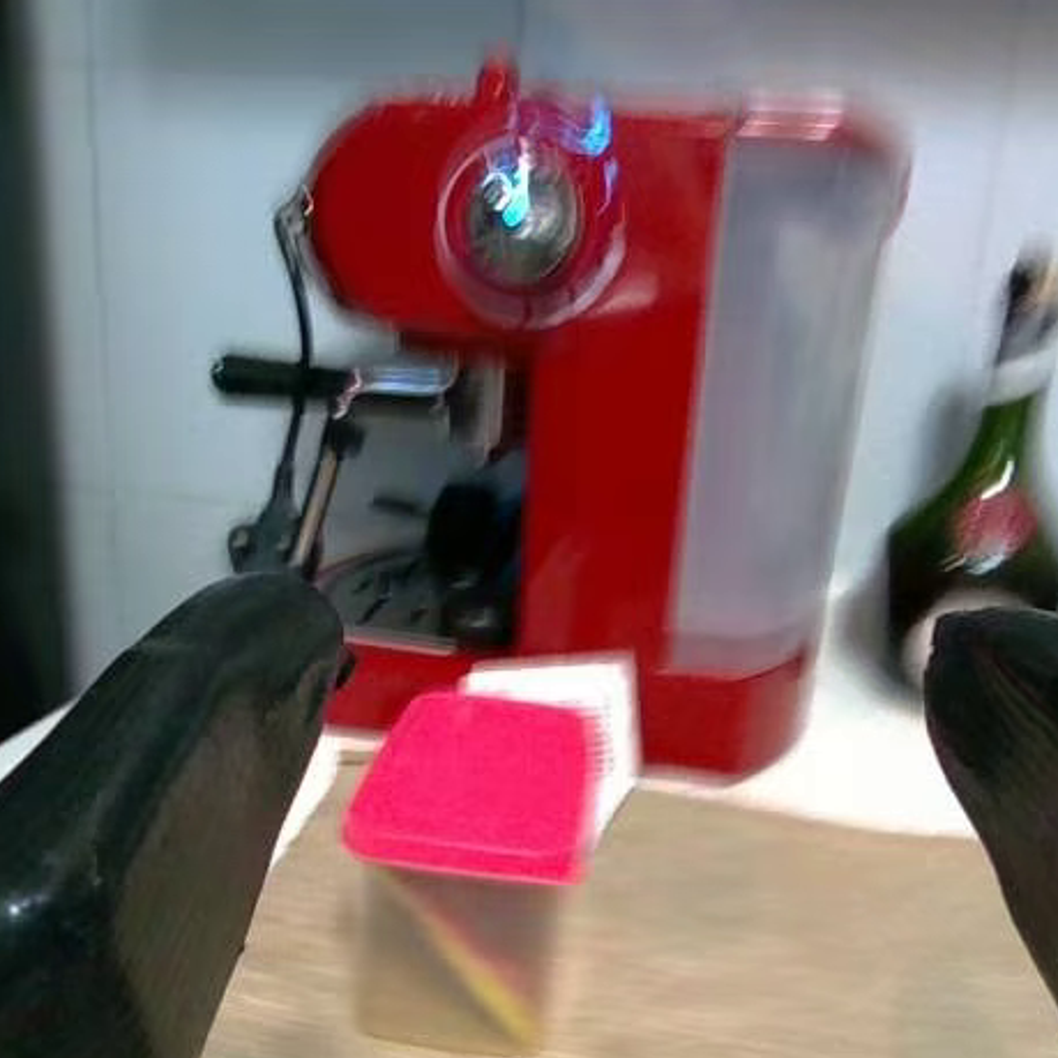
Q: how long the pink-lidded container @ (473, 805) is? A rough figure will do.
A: around 10 cm
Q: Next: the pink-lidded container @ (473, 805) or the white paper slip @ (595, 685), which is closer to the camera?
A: the pink-lidded container
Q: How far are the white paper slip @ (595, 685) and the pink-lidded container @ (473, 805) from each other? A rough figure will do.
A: around 16 cm
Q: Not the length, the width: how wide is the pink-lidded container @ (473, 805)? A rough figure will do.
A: around 5 cm
